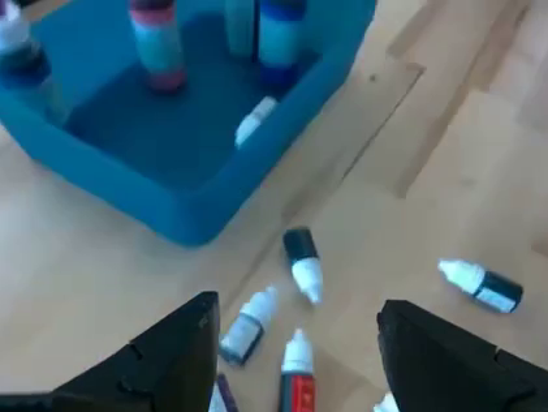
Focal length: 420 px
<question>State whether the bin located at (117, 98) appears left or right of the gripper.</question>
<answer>left</answer>
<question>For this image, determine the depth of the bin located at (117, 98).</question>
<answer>approx. 36 centimeters</answer>
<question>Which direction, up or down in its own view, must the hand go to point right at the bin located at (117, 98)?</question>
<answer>up</answer>
